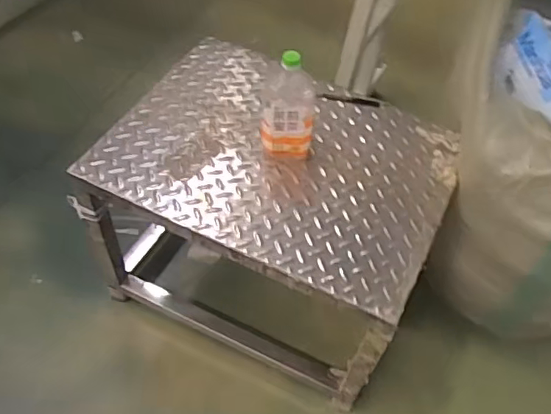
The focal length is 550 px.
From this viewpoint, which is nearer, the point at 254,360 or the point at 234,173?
the point at 234,173

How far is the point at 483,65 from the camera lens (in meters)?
1.016

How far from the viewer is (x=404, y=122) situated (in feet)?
3.907

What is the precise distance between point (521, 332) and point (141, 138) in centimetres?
101.3

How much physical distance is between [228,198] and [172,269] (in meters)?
0.493

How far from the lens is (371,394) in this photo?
4.092 ft

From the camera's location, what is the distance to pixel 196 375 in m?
1.274

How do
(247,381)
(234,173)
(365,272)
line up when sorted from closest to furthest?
(365,272), (234,173), (247,381)

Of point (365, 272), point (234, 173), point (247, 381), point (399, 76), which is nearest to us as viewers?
point (365, 272)

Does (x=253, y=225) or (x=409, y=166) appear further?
(x=409, y=166)

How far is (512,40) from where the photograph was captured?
1.048 meters

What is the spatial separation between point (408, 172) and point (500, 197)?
18.4cm

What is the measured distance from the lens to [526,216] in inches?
39.93

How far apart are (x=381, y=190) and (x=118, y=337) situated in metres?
0.744

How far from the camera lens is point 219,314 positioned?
4.657 feet

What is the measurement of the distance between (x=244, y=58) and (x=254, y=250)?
524 mm

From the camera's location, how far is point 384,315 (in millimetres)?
892

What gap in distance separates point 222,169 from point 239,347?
50.4 cm

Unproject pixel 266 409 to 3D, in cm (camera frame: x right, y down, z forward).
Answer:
(-2.1, 46.0, 122.0)

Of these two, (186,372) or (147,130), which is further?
(186,372)

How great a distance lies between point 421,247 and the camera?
3.228ft

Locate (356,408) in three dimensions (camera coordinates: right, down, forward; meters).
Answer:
(0.186, 0.466, 1.229)

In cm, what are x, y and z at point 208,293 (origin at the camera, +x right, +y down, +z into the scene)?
(-17.2, 22.7, 142.9)
